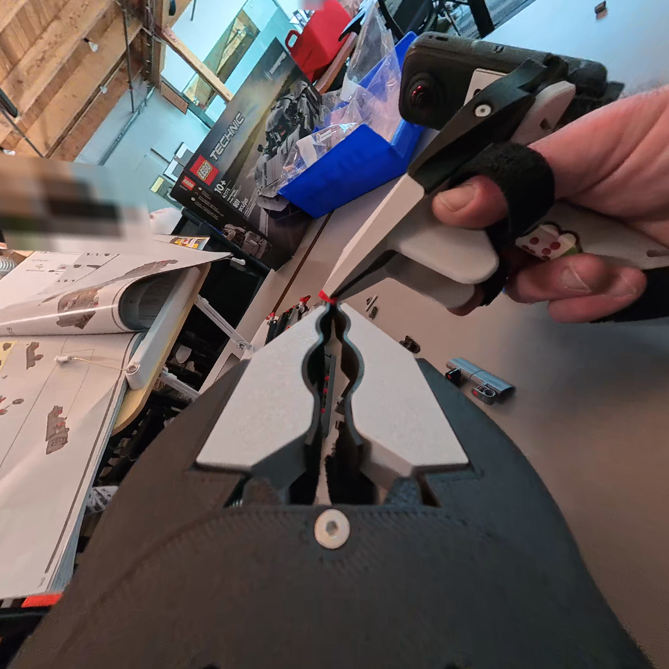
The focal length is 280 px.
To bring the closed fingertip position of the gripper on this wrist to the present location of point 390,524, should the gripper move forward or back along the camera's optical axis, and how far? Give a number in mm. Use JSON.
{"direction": "back", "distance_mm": 102}

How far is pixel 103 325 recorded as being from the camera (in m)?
0.331

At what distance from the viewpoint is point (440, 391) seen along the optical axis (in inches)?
3.24

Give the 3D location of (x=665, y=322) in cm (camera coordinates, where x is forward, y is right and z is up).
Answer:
(15.8, 18.6, 0.7)

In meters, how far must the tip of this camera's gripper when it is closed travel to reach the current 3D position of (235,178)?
0.550

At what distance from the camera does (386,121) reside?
0.503m

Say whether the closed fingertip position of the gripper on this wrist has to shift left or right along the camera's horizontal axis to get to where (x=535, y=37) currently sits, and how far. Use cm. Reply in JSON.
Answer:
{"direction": "right", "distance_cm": 26.9}

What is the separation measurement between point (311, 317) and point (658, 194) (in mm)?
139

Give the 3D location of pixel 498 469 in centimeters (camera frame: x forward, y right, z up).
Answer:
(6.2, 3.6, -3.0)

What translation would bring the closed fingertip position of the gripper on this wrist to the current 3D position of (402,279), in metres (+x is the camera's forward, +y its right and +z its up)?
(0.005, 0.038, 0.015)

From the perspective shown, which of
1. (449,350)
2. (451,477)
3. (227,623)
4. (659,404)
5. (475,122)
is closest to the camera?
(227,623)

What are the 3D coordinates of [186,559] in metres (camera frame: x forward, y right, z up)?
(0.046, -0.024, -0.036)

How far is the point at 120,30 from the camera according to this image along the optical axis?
4.781m

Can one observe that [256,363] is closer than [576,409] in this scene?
Yes

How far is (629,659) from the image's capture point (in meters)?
0.039

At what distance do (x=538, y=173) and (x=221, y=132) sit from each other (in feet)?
2.053

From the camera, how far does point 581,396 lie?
0.169 metres

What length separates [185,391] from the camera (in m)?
0.407

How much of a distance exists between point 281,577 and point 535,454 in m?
0.186

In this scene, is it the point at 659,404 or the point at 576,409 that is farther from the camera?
the point at 576,409

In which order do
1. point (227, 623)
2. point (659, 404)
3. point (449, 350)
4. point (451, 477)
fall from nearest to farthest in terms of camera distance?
point (227, 623)
point (451, 477)
point (659, 404)
point (449, 350)

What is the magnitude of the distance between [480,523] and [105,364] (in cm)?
40.4

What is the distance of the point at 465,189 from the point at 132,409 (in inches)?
14.71

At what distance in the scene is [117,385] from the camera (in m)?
0.316

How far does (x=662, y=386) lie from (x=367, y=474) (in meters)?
0.179

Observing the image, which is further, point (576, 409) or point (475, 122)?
point (576, 409)

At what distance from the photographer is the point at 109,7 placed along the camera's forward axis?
4.449 metres
